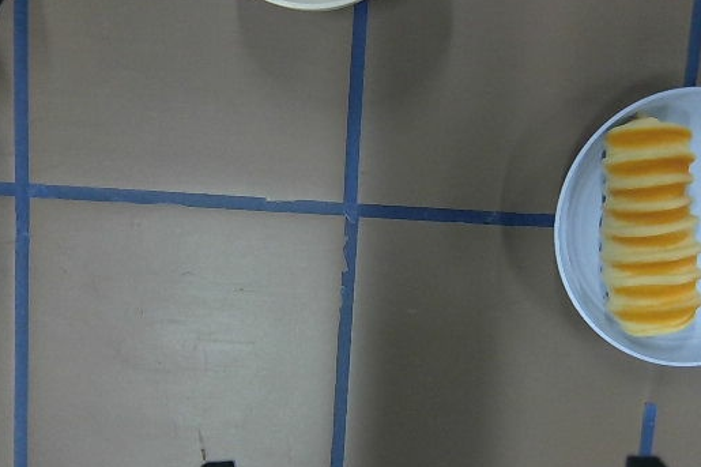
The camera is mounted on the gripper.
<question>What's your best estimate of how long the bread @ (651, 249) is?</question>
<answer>15.3 cm</answer>
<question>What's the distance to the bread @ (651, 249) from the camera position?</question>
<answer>43.4 cm</answer>
